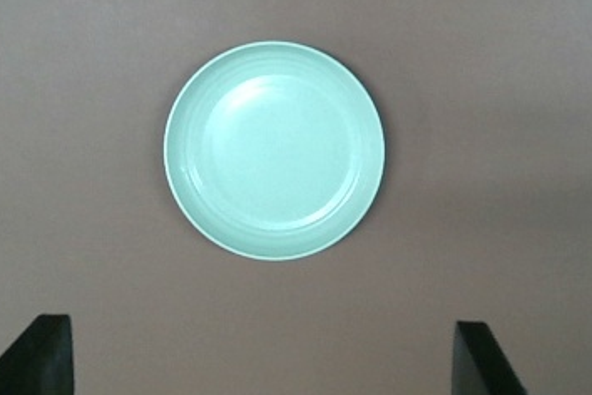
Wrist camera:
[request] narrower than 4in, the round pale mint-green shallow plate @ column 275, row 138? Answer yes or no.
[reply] No.
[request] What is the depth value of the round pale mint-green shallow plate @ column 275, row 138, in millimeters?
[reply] Around 604mm.
